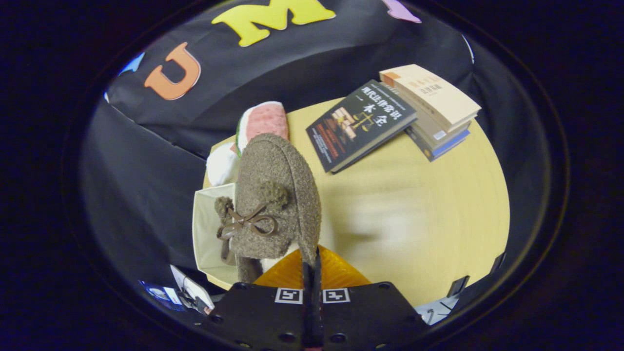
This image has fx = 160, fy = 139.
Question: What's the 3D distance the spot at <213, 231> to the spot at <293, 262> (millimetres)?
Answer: 419 millimetres

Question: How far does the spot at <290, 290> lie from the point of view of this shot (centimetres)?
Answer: 6.2 centimetres.

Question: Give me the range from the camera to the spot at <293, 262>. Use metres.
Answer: Roughly 0.106 metres.

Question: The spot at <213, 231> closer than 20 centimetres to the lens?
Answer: no

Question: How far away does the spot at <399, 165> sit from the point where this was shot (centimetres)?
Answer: Close to 36.5 centimetres.

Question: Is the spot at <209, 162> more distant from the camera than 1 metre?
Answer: no

